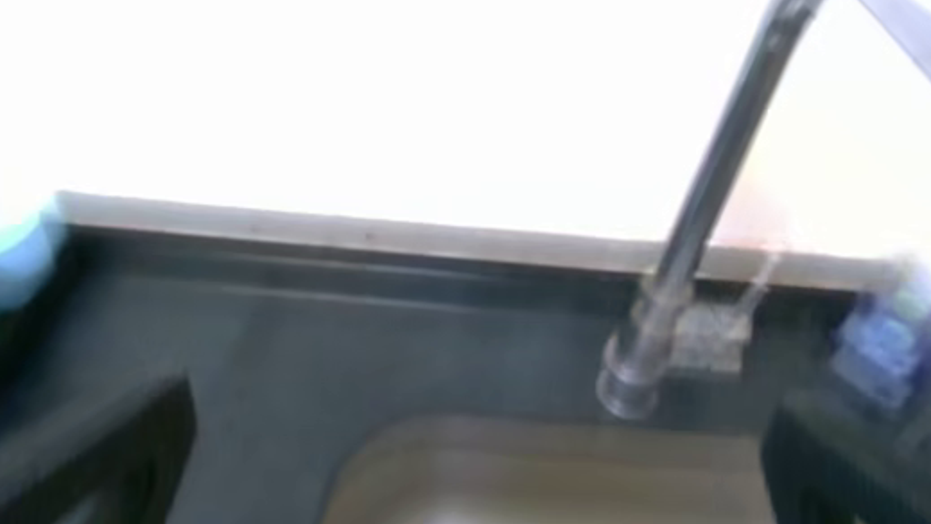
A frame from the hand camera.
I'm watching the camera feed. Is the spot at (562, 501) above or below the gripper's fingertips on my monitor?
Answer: Below
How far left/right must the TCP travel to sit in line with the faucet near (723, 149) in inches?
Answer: Right: 5.4 in
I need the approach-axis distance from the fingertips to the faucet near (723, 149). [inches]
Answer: ~9.7 in
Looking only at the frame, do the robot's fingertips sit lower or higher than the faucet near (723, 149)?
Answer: Lower
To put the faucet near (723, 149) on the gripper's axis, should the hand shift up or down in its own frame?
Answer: Down
